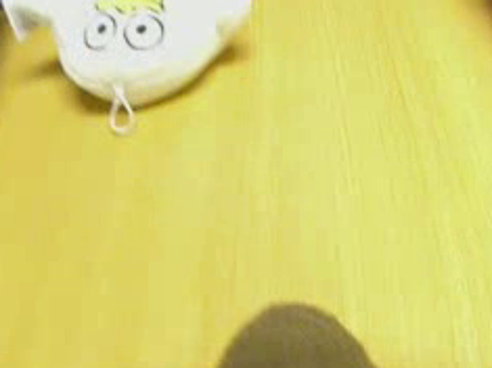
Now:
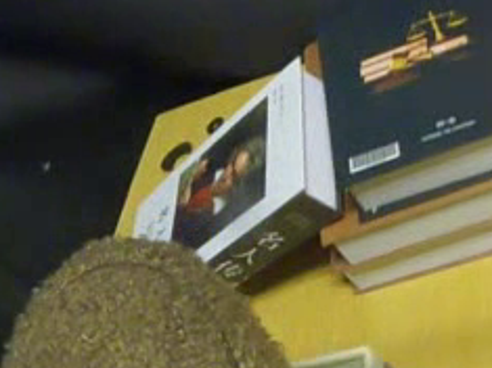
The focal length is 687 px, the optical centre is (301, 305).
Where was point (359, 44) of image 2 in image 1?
out of view
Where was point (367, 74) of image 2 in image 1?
out of view
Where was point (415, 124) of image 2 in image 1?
out of view
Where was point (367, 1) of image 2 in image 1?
out of view
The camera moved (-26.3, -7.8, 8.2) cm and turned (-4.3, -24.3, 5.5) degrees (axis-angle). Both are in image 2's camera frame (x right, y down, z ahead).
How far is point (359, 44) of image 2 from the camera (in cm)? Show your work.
Match in image 1: out of view, so can't triangulate
Depth ≈ 51.6 cm
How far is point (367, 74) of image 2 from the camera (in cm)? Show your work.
Match in image 1: out of view, so can't triangulate
Depth ≈ 48.8 cm
